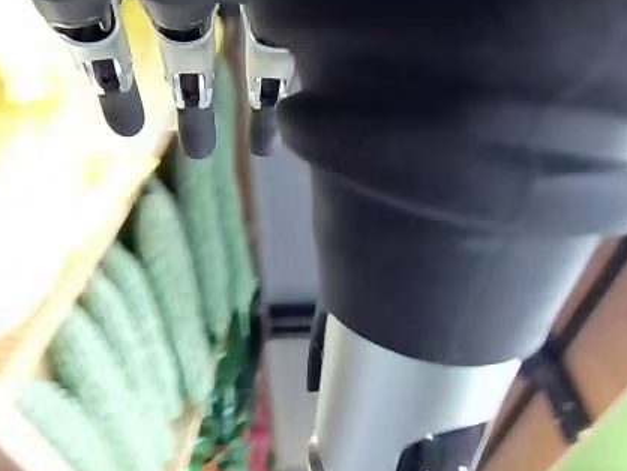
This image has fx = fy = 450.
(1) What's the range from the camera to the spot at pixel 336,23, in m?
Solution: I'd say 0.056 m.
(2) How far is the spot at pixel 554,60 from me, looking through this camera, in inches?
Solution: Its depth is about 2.1 in.
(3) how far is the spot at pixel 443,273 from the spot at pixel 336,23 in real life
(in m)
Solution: Estimated: 0.039 m.
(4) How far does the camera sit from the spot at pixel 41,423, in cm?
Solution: I'd estimate 30.0 cm.
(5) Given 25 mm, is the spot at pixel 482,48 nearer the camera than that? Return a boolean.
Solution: False
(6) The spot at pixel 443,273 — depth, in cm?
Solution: About 6.9 cm from the camera.
